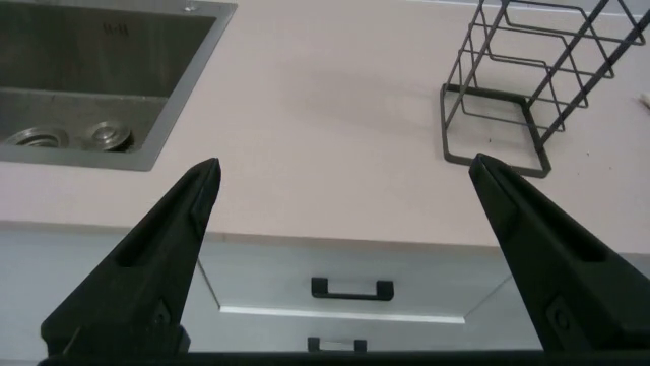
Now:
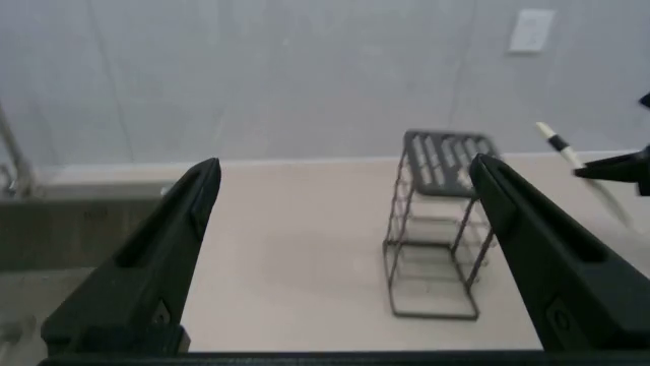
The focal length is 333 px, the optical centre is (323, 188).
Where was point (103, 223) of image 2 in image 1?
[125, 42]
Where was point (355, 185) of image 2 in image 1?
[415, 26]
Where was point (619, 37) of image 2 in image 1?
out of view
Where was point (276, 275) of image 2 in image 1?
[312, 103]
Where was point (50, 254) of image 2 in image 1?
[76, 74]
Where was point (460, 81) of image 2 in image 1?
out of view
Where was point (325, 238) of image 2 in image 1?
[373, 75]
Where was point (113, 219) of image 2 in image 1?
[136, 38]
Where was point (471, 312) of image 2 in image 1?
[539, 167]
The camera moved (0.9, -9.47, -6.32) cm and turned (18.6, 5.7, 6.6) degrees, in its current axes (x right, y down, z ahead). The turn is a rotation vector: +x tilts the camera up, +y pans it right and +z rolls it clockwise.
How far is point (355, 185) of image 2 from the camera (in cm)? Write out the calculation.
Match in image 1: (415, 26)
Lens distortion: small
With the camera's turn undone = (415, 26) rotated by (-18.6, -5.7, -6.6) degrees = (362, 140)
Parallax in y = 140 - 185 = -45 px
Pixels from centre = 140 - 188 = -48 px
Depth = (focal length * move down - pixels from centre * move ahead) / parallax = (333 * (-9.47) - (-48) * (-6.32)) / (-45) = (-3153.51 - 303.36) / (-45) = -3456.87 / (-45) = 76.8 cm
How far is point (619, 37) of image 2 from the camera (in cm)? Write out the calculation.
Match in image 1: out of view, so can't triangulate
Depth: about 74.8 cm
